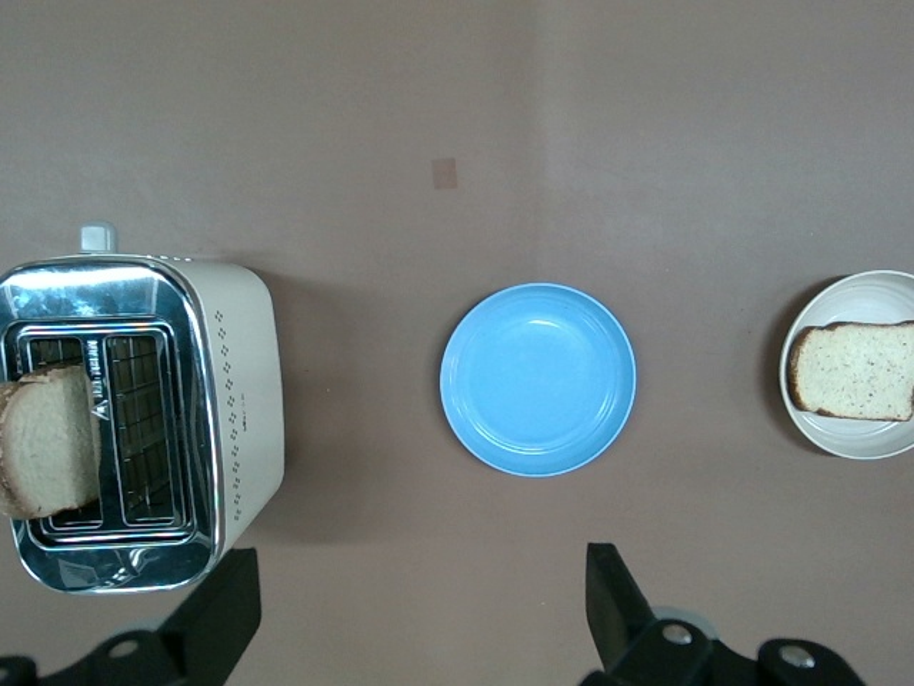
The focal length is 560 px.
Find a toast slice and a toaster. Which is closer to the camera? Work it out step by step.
Toast slice: pixel (849, 368), depth ≈ 57.1 cm
Toaster: pixel (169, 335), depth ≈ 38.6 cm
Comparison: 38.6 < 57.1
Answer: toaster
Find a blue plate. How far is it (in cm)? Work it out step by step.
Pixel: (537, 368)
Endpoints: (440, 380), (634, 380)
Apparent size = 634 - 440 = 194 px
Physical size ≈ 19.8 cm
Distance = focal length * physical size / apparent size = 560 * 19.8 / 194 = 57.2 cm
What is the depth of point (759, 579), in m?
0.616
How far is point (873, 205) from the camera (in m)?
0.569
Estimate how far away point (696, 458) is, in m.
0.596
